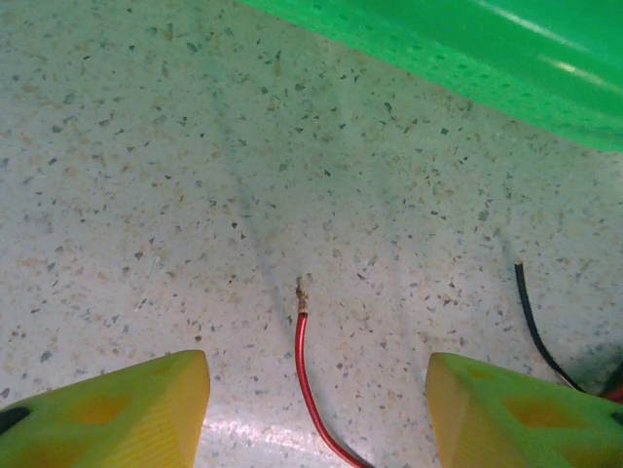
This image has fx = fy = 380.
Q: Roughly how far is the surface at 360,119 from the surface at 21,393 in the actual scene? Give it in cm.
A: Roughly 16.1 centimeters.
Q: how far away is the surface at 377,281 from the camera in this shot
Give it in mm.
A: Close to 154 millimeters.
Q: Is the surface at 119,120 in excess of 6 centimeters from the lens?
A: Yep.
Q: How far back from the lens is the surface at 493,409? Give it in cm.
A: It's 6.3 centimeters away.
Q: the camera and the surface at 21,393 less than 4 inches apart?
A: Nope.
